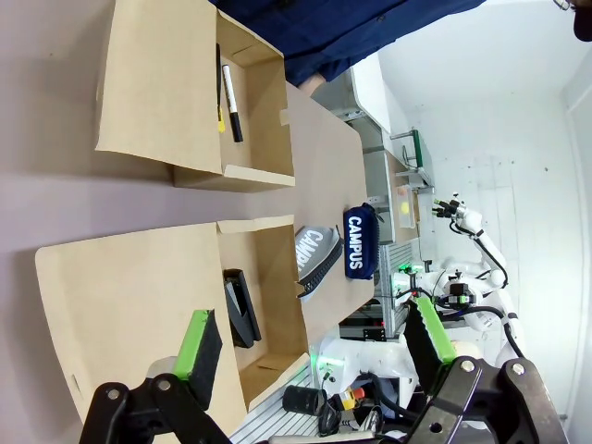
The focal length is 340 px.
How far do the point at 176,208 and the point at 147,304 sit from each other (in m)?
0.172

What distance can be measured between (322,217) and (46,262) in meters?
0.667

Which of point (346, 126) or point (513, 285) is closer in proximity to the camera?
point (346, 126)

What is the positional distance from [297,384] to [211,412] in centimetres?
66.5

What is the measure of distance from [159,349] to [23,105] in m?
0.279

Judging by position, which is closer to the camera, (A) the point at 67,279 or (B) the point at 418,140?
(A) the point at 67,279

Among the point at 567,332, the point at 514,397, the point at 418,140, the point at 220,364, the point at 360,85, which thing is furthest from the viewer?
the point at 567,332

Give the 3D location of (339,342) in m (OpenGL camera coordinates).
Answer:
(0.145, -0.381, -1.055)

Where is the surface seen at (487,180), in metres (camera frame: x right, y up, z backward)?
(1.932, 0.466, -3.001)

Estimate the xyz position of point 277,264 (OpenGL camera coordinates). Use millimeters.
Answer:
(-31, -61, -553)

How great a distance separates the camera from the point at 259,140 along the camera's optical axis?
0.570 meters

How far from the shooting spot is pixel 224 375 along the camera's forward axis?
35.1cm

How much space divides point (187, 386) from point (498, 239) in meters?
3.514

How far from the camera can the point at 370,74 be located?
5.055 feet

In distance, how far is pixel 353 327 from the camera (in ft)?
7.660

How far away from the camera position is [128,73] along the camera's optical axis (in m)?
0.238

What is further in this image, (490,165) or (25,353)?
(490,165)

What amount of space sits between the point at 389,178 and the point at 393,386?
4.676ft

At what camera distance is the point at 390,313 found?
205.7 cm

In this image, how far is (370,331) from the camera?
220.8 centimetres

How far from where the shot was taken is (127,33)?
23.3cm

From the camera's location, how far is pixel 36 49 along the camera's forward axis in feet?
0.793

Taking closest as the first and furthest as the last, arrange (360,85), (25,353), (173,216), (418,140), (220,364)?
(25,353) → (220,364) → (173,216) → (360,85) → (418,140)
